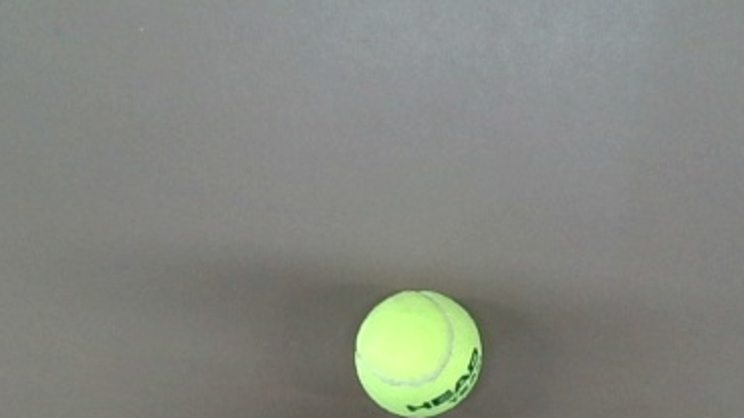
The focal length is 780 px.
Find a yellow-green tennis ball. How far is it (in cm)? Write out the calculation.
Location: (420, 340)
Endpoints: (355, 354), (480, 354)
Apparent size = 480 - 355 = 125 px
Physical size: about 6.4 cm
Depth = focal length * physical size / apparent size = 780 * 6.4 / 125 = 39.9 cm
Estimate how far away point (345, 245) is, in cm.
43.4
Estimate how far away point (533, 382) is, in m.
0.444
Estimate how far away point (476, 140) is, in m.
0.421
